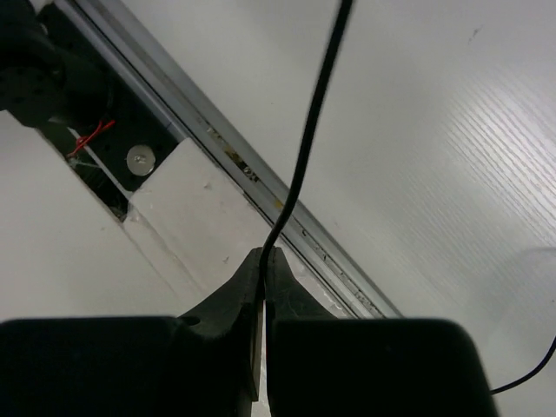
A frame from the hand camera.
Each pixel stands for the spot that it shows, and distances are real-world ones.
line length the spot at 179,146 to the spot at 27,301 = 10.0 in.
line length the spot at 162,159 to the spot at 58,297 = 7.7 in.
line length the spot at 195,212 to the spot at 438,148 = 8.5 in.
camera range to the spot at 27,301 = 14.9 in.
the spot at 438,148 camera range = 10.7 in.
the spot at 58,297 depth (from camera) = 14.4 in.
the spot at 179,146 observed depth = 12.5 in.
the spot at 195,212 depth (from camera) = 12.6 in.
